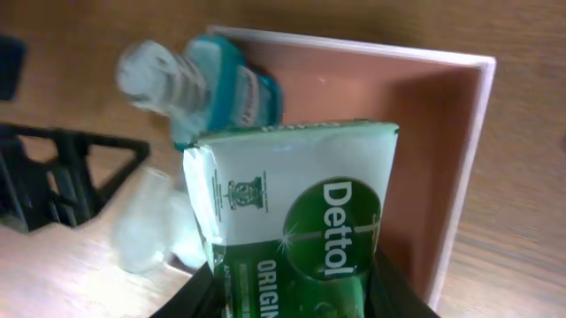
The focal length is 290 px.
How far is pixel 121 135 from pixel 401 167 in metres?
0.323

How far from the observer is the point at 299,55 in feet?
0.806

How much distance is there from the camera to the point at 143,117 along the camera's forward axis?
1.124 ft

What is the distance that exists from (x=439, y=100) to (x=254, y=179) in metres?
0.250

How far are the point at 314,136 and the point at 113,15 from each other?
1.337ft

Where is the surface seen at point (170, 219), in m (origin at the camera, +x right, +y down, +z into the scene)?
(-0.124, 0.069, 0.321)

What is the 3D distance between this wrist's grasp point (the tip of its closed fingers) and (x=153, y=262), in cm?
29.6

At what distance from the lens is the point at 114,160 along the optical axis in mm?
356

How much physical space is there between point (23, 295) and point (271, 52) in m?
0.476

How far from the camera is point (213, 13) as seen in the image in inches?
12.59

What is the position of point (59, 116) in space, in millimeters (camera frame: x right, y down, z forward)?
(-296, -56, 381)

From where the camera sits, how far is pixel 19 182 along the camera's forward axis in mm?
185

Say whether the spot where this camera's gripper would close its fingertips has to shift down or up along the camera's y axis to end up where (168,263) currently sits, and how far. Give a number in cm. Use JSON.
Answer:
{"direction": "down", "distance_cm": 8.8}

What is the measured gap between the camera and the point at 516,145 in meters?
0.243

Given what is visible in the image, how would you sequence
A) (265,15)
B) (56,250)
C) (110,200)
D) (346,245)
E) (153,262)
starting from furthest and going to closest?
1. (56,250)
2. (153,262)
3. (265,15)
4. (110,200)
5. (346,245)

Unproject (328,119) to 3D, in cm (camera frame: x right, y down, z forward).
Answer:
(4.8, -3.8, 28.4)

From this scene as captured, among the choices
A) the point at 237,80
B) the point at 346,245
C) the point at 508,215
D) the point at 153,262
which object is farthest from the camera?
the point at 153,262

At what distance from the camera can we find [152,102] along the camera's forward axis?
137mm

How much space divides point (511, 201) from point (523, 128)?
2.50 inches

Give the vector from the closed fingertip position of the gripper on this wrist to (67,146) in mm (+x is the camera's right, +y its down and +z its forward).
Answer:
(-141, -43, 94)

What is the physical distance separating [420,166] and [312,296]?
22.8 cm

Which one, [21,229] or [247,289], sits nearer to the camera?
[247,289]

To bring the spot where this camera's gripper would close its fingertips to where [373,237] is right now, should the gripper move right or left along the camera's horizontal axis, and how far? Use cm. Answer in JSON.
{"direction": "right", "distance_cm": 2.2}

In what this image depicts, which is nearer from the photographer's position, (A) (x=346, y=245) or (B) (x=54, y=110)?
(A) (x=346, y=245)

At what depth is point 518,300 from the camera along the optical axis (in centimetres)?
24.1

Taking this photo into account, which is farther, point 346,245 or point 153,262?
point 153,262

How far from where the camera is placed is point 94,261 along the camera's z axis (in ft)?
1.197
